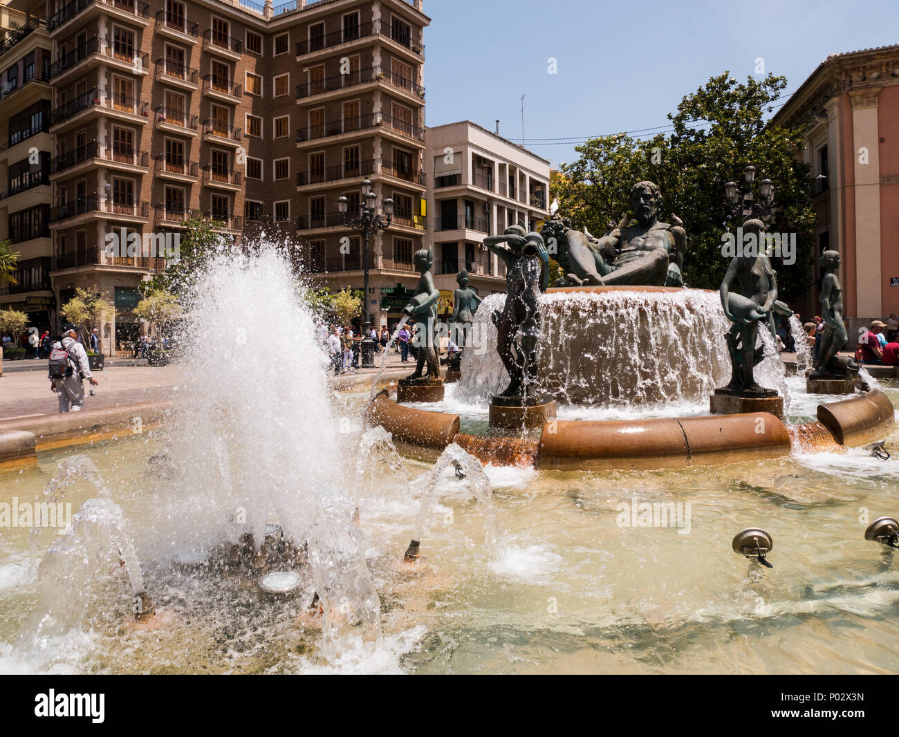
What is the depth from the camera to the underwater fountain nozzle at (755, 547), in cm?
314.8
